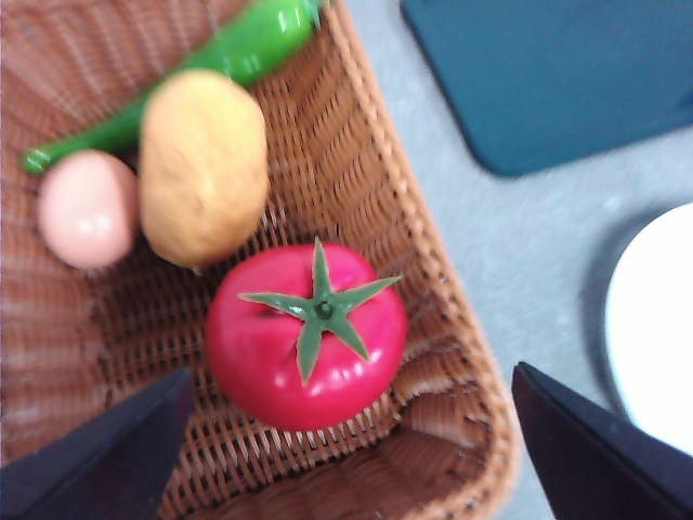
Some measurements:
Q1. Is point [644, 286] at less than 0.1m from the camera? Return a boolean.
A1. False

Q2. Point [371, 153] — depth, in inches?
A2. 9.5in from the camera.

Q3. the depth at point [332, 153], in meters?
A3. Roughly 0.271m from the viewpoint.

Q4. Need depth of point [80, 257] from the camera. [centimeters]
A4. It's about 22.6cm away.

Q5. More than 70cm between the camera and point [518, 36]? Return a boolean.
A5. False

